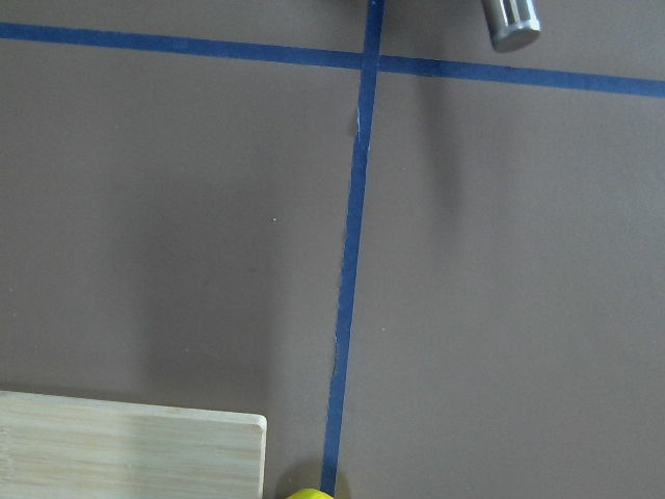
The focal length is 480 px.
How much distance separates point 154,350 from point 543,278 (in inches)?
10.42

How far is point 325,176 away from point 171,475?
8.71 inches

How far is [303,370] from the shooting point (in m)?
0.323

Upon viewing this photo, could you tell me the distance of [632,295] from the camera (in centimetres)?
31.7

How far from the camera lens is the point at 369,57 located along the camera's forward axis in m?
0.306

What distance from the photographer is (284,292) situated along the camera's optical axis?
1.047ft

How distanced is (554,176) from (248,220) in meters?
0.201

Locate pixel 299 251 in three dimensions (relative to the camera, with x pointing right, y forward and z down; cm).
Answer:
(-2.2, 31.7, 0.2)

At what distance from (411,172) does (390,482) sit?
0.694ft

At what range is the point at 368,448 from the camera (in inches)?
12.86

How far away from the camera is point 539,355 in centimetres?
32.1

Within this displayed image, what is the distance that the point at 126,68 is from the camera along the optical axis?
309 mm

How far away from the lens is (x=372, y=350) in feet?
1.055

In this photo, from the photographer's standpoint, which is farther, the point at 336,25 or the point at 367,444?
the point at 367,444

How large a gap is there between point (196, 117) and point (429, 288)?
0.620 feet

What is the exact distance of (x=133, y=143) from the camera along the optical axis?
31.3cm

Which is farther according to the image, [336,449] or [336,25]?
[336,449]

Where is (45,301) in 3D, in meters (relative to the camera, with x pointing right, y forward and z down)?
(-0.193, 0.321, 0.037)

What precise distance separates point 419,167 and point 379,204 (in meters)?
0.035

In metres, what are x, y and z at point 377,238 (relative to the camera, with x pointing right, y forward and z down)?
(0.030, 0.316, -0.006)
